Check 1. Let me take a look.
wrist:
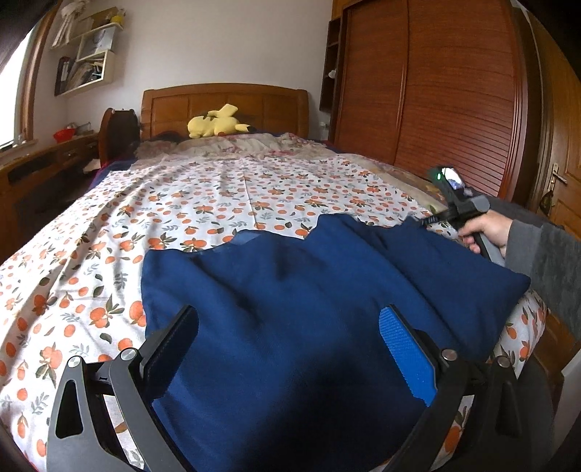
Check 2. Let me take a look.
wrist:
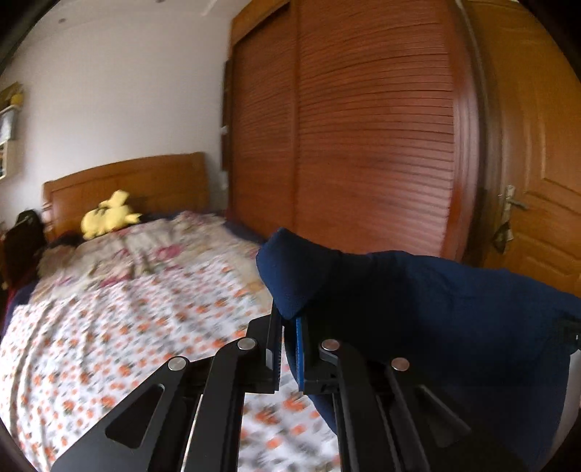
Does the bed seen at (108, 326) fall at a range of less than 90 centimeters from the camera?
Yep.

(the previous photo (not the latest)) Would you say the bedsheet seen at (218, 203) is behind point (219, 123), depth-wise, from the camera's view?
Nope.

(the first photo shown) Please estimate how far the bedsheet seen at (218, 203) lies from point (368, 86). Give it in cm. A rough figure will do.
About 138 centimeters.

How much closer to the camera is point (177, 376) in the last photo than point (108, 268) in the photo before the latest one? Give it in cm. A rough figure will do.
20 centimeters.

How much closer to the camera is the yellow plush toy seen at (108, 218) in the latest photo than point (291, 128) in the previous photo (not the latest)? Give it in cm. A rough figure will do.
68 centimeters.

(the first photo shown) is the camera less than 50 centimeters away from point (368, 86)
Nope.

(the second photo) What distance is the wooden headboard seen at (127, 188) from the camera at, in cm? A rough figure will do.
About 134 centimeters.

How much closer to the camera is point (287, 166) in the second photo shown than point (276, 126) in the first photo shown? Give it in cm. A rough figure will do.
78 centimeters.

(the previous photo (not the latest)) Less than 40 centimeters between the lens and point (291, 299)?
Yep.

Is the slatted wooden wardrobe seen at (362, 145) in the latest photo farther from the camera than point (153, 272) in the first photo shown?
Yep.

